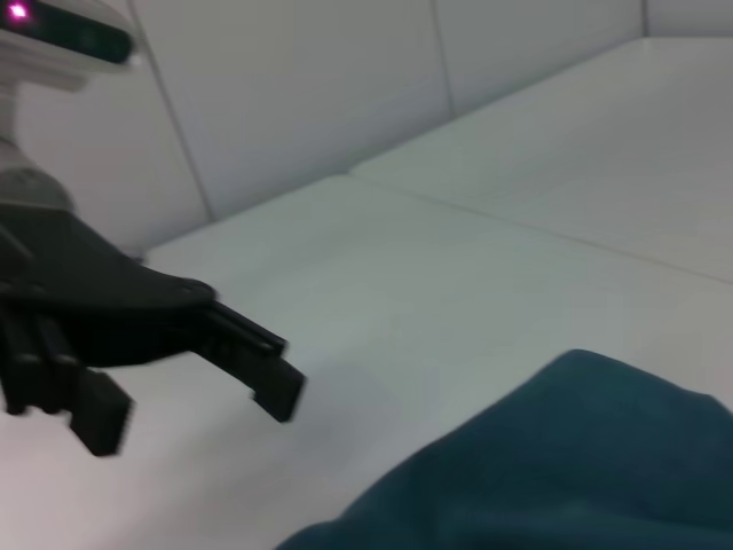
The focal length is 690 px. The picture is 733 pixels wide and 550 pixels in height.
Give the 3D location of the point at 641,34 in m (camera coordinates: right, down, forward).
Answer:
(0.434, -0.392, 1.130)

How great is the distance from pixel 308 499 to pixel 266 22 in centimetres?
62.7

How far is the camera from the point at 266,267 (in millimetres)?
691

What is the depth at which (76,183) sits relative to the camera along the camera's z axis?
2.573ft

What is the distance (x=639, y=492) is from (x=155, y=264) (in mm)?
601

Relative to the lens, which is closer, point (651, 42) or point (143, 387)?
point (143, 387)

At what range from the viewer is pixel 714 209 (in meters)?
0.56

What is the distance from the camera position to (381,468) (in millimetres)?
392

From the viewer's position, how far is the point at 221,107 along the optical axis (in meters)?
0.84

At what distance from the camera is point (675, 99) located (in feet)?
2.71

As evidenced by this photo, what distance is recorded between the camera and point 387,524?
342 mm

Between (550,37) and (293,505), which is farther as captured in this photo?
(550,37)

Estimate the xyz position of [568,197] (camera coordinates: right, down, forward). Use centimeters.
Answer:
(18.4, -7.6, 65.4)

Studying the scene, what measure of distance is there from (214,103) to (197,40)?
0.237 feet

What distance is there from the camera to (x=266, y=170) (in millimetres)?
892

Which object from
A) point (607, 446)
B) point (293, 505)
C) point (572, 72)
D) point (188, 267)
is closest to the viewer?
point (607, 446)

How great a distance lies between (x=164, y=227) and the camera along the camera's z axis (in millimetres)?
851

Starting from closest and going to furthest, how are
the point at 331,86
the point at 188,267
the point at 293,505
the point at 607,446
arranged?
the point at 607,446 → the point at 293,505 → the point at 188,267 → the point at 331,86

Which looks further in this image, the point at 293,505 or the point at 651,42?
the point at 651,42

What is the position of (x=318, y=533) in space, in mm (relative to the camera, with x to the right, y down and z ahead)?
(-27, 128, 350)

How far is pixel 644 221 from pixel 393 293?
0.21 m

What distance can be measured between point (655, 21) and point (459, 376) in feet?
2.93

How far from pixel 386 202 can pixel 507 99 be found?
1.157ft
